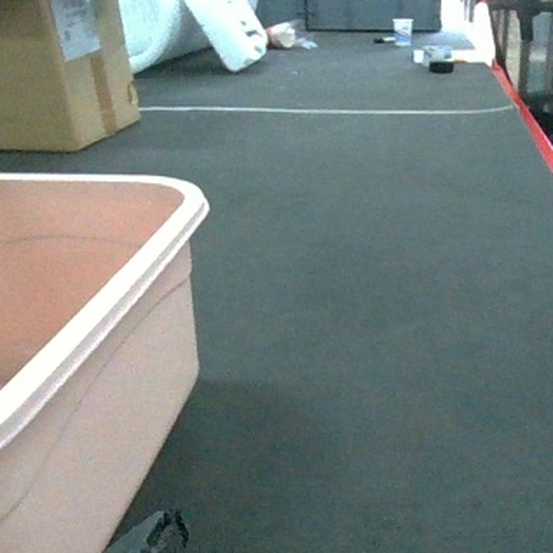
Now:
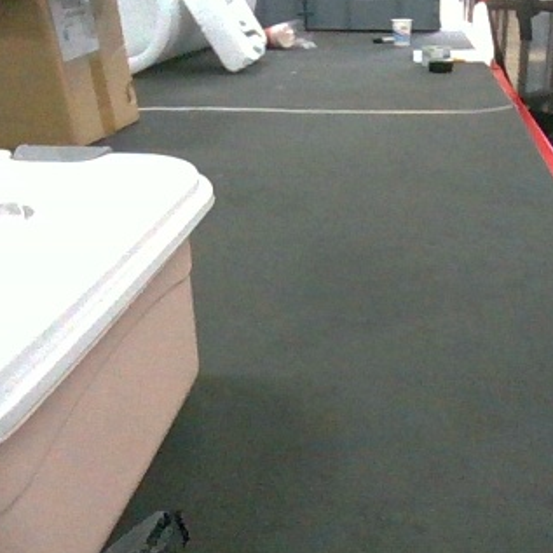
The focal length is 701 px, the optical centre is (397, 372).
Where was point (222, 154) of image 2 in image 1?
[223, 154]
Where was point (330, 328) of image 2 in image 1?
[331, 329]
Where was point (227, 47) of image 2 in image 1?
[228, 47]
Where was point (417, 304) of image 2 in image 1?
[419, 304]
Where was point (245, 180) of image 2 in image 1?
[246, 180]
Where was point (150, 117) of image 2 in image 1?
[152, 117]
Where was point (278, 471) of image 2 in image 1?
[279, 472]
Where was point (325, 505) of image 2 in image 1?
[326, 505]
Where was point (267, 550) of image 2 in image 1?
[269, 551]
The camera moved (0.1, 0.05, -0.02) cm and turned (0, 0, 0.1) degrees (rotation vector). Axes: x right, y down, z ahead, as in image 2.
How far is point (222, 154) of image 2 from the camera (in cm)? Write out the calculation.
In image 1: (223, 154)
Lens distortion: small
With the camera's turn undone = (223, 154) rotated by (0, 0, -0.1) degrees = (223, 154)
Parallax in x = 223 - 222 = 1 px, too small to triangulate
Depth ≈ 112.2 cm
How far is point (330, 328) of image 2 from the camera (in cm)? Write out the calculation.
In image 1: (331, 329)
Lens distortion: small
With the camera's turn undone = (331, 329) rotated by (0, 0, -0.1) degrees = (331, 329)
Parallax in x = 331 - 330 = 1 px, too small to triangulate
Depth ≈ 61.8 cm
